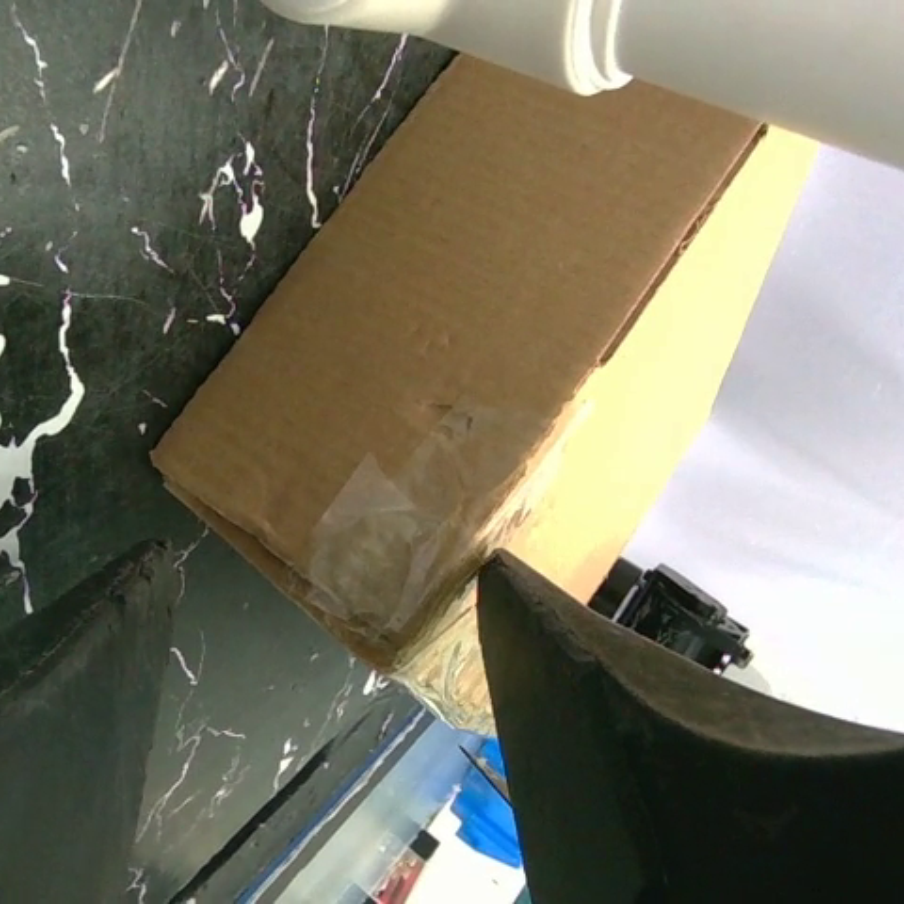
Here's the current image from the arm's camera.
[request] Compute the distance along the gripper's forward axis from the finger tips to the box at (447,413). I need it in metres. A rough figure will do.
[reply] approximately 0.02 meters
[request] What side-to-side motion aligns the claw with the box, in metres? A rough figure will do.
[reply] right: 0.02 meters
